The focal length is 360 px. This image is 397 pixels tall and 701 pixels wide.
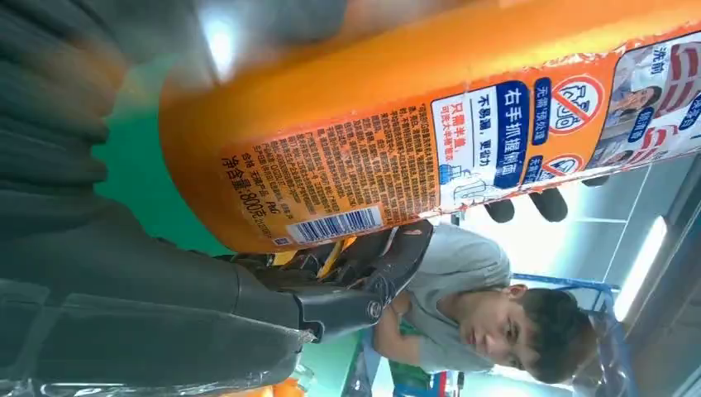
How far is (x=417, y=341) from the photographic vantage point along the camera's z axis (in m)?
0.94

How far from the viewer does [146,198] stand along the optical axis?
0.29 meters

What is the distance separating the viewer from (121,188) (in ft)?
0.89

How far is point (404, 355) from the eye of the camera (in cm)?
94.1

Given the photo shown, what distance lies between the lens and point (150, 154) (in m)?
0.29

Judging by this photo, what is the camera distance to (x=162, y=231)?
0.31 metres

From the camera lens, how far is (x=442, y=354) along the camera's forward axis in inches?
36.16

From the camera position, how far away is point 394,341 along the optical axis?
94.6cm

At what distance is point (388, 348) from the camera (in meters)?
0.95
